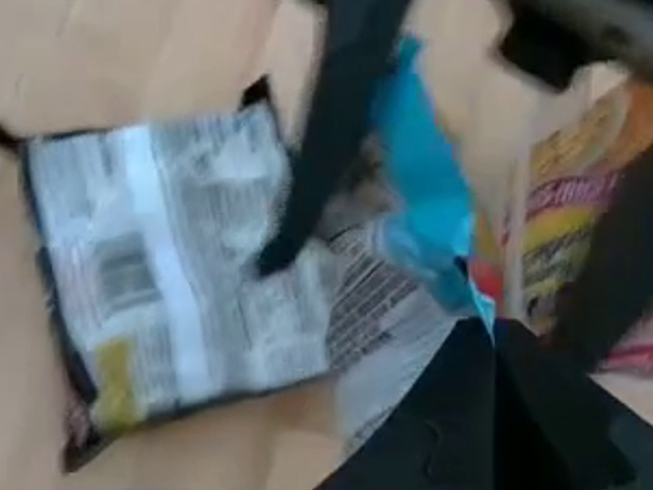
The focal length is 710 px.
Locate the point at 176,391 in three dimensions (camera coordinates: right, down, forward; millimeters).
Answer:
(-53, 53, 268)

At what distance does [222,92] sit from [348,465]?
1.014 feet

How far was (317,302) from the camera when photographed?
28.7 cm

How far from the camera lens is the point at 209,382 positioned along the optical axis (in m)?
0.270

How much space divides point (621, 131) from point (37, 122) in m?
0.251

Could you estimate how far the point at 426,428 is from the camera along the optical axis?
0.070m

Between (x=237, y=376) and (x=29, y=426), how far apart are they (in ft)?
0.267

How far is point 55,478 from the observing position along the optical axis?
28.1 centimetres

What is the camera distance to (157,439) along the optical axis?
291 millimetres

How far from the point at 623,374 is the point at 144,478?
0.195 meters

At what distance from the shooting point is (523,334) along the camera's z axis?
9.5 centimetres

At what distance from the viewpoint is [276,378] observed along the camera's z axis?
0.278 metres

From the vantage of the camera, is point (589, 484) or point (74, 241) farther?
point (74, 241)

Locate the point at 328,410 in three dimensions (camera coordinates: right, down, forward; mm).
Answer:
(2, 71, 306)

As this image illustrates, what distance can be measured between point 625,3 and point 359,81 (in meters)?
0.062

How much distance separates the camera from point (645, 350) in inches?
10.49

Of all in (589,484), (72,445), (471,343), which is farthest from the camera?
(72,445)

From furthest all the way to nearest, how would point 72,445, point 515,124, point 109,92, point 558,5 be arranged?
1. point 515,124
2. point 109,92
3. point 72,445
4. point 558,5

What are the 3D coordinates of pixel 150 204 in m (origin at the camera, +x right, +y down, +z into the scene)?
(-0.066, -0.016, 0.283)

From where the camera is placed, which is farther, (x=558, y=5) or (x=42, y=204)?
(x=42, y=204)

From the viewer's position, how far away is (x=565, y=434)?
0.067 m

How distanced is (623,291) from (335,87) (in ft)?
0.176
